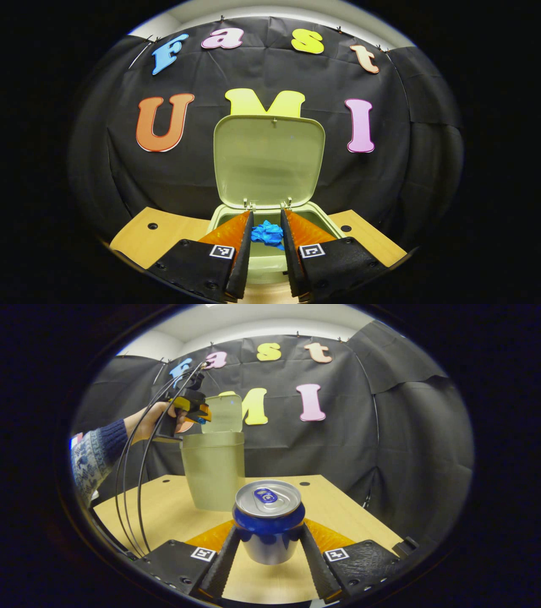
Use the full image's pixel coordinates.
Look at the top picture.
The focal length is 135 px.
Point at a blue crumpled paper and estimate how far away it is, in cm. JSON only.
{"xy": [267, 234], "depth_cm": 11.0}
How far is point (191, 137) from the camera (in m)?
0.460
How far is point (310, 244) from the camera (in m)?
0.070
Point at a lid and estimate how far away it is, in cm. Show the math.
Location: (269, 162)
Edge pixels: (213, 161), (322, 161)
Apparent size = 322 − 213 = 109 px
Actual size ≈ 17.1 cm
Distance from the camera = focal length × actual size ÷ apparent size = 135 × 17.1 ÷ 109 = 21.2 cm
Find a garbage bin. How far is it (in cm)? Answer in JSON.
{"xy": [325, 217], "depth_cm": 19.7}
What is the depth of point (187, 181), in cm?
47.4
